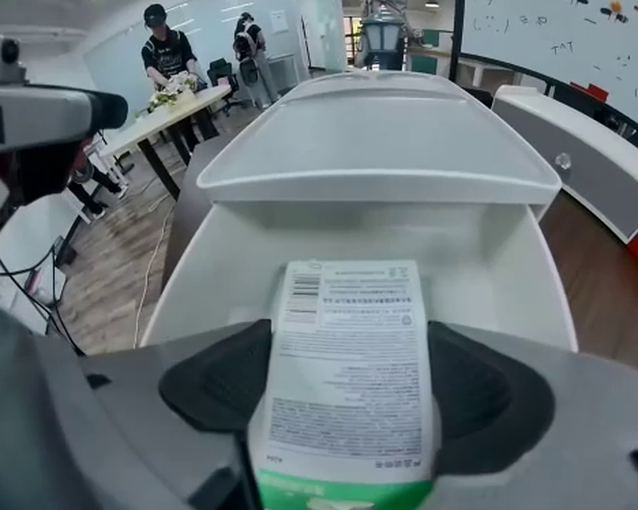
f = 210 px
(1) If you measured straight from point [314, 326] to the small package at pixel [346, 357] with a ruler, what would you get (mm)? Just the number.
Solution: 19
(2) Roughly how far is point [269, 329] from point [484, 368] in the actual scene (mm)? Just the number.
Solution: 82
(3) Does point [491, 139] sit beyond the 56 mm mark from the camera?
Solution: Yes
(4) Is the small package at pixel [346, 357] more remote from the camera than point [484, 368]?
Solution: Yes
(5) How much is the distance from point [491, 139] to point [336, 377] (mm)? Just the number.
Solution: 153
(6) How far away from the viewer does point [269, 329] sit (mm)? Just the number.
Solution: 90
